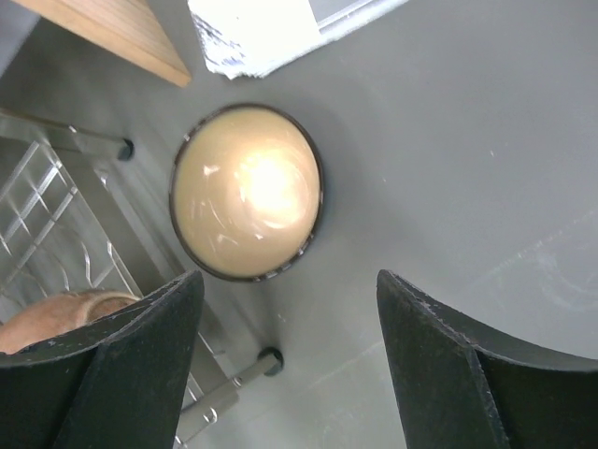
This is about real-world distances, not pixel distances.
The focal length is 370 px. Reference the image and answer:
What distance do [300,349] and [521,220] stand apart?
19.1 cm

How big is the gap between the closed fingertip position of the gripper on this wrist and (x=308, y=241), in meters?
0.09

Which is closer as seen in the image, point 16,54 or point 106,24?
point 106,24

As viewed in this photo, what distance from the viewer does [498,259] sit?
0.25 m

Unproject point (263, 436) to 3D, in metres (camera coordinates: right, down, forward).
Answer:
(-0.031, 0.182, 0.317)

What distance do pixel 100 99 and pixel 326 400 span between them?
381 mm

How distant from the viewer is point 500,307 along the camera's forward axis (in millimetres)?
246

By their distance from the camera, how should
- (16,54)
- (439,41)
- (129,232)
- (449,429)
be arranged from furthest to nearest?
(16,54) > (129,232) > (439,41) > (449,429)

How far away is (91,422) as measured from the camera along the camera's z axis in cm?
6.7

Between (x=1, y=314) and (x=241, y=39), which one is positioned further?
(x=1, y=314)

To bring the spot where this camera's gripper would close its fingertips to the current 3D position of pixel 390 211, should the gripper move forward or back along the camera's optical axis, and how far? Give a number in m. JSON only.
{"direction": "forward", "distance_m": 0.126}

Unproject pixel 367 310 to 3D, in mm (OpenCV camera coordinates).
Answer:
(53, 63, 282)

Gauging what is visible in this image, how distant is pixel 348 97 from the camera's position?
288 millimetres

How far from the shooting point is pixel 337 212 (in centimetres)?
29.1

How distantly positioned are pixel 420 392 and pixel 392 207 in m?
0.19

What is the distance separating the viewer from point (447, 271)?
260mm

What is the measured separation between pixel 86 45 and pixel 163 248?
251 millimetres

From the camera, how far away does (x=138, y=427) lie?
0.09 m

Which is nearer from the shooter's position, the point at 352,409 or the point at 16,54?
the point at 352,409

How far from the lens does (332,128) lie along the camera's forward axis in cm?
29.3

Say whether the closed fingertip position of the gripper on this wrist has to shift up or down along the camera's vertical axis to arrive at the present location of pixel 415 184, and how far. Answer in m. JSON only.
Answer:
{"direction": "up", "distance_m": 0.052}

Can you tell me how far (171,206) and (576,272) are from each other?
27.7cm

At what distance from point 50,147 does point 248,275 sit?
0.21 meters

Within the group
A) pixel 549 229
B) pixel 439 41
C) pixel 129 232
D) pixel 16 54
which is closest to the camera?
pixel 549 229

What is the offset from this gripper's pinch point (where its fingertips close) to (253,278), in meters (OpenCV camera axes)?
(-0.027, 0.014, 0.097)

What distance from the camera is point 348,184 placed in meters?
0.29

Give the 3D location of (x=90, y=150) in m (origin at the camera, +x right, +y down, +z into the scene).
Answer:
(-0.195, -0.072, 0.339)
